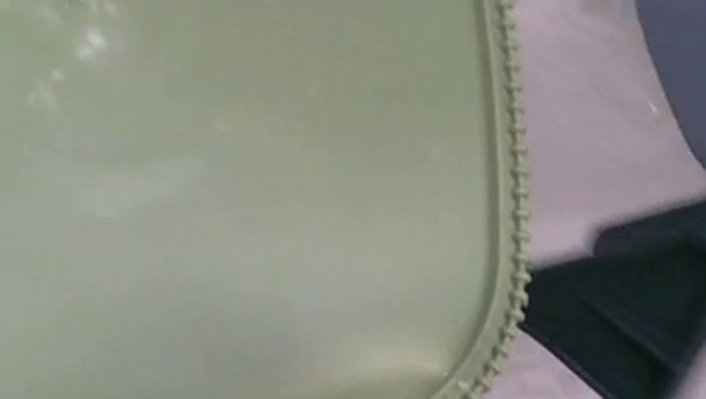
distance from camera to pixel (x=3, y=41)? Approximately 6.3 inches.
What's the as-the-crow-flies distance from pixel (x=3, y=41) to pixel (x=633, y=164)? Approximately 21.4 inches.
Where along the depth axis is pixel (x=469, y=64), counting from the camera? Approximately 8.3 inches.
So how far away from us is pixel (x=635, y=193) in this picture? Approximately 24.8 inches.
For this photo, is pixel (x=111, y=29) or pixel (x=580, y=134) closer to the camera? Pixel (x=111, y=29).
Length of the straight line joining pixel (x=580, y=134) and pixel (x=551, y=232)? Approximately 3.0 inches.
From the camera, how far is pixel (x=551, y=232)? Approximately 23.3 inches.
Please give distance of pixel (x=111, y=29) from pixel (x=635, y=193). Approximately 20.5 inches.
